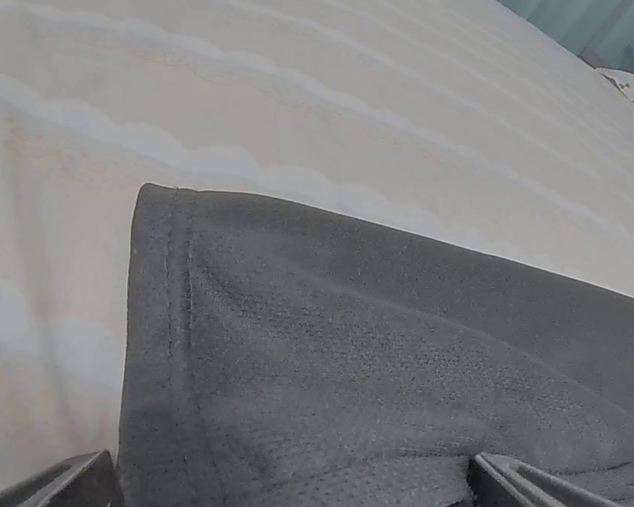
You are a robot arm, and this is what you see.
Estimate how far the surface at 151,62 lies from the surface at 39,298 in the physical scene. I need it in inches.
About 4.7 inches
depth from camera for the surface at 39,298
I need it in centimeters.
About 8.4 centimeters
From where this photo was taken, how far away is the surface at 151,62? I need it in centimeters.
About 15.5 centimeters
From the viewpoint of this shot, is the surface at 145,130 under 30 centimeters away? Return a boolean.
True
